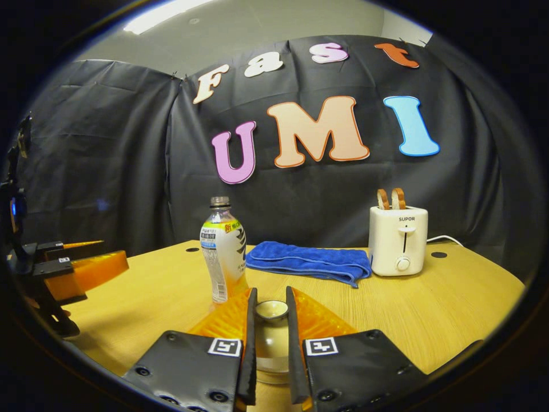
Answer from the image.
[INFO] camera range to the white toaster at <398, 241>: 30.8 centimeters
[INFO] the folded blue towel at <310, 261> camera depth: 42.0 centimeters
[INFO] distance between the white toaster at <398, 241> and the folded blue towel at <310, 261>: 21.4 centimeters
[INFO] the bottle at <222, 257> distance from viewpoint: 21.2 centimeters
